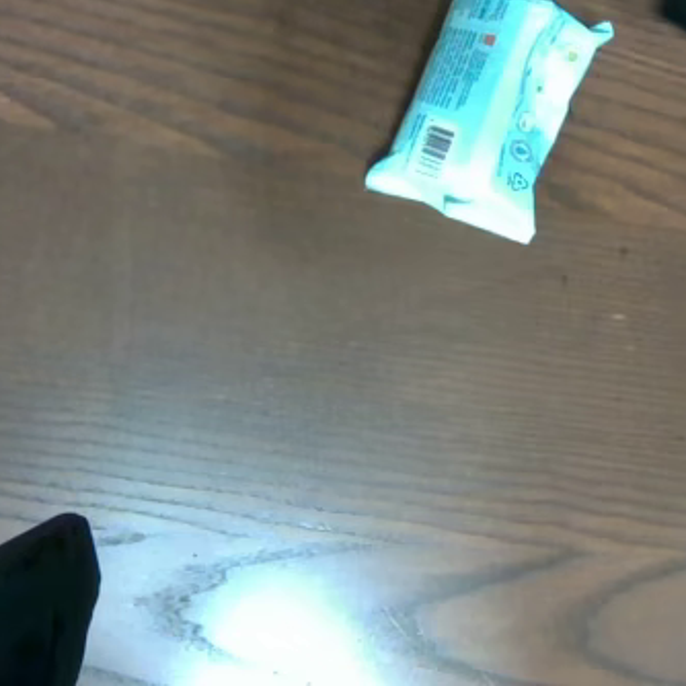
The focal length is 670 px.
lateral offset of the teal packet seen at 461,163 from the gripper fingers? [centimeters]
2.4 cm to the right.
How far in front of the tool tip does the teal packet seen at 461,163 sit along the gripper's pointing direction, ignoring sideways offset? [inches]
9.4 in.
